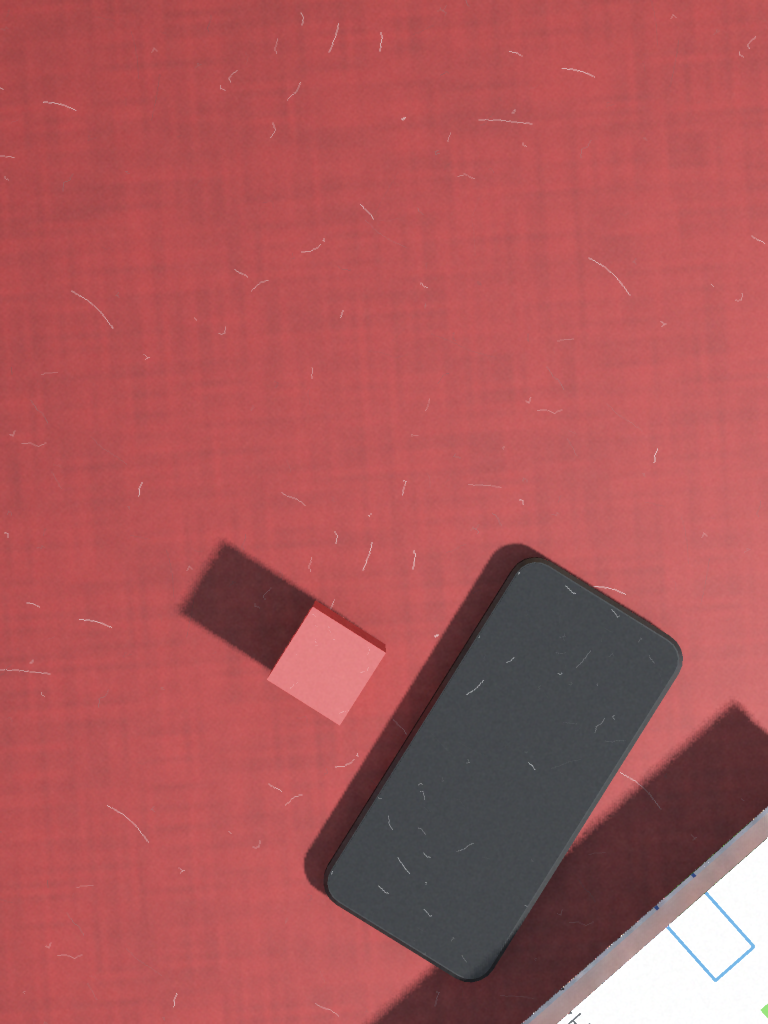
the surface at (439, 367) z distance from camera	0.736 m
range to the phone at (502, 769)	0.732 m
the cube at (327, 662) camera distance	0.710 m
distance camera to the surface at (596, 694)	0.731 m
the surface at (118, 166) z-depth	0.733 m
the cube at (327, 662) / the phone at (502, 769) distance	0.076 m
